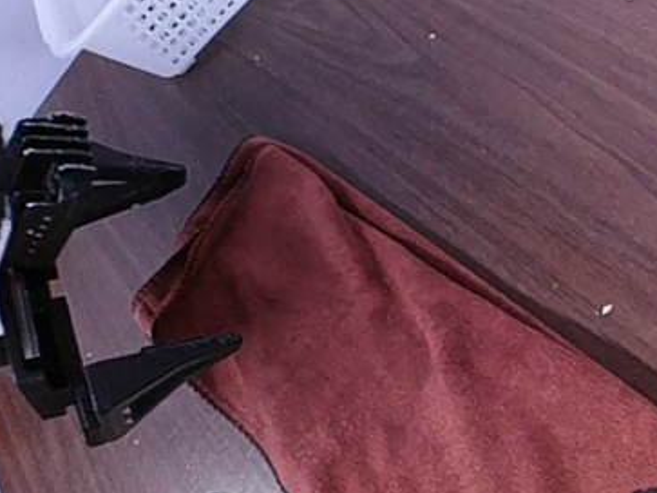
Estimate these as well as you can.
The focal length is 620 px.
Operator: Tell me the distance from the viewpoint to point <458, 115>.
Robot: 32.8 centimetres
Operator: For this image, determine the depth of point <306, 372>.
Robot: 31.4 centimetres
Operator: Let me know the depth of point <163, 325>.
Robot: 36.8 centimetres
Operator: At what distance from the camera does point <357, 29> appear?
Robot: 39.4 centimetres
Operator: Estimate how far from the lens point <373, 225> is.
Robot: 32.7 centimetres
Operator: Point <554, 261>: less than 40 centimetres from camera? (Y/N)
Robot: Y
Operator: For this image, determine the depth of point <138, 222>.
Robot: 44.7 centimetres
